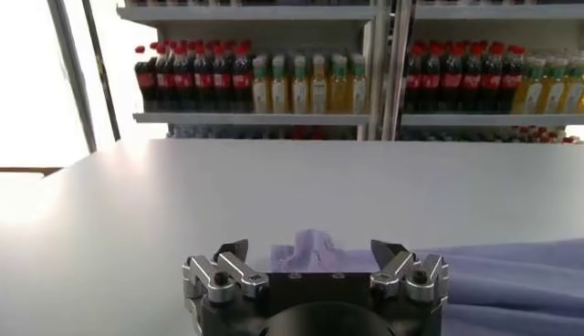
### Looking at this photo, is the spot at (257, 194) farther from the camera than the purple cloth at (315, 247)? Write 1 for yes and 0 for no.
1

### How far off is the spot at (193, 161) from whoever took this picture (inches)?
Looking through the camera, the spot at (193, 161) is about 20.3 in away.

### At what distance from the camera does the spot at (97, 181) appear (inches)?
The depth of the spot at (97, 181) is 17.5 in.

